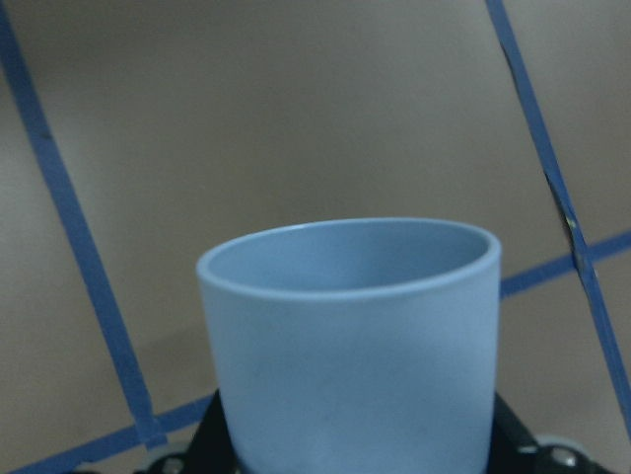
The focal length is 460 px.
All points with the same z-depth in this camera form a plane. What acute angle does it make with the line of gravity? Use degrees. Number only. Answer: 81
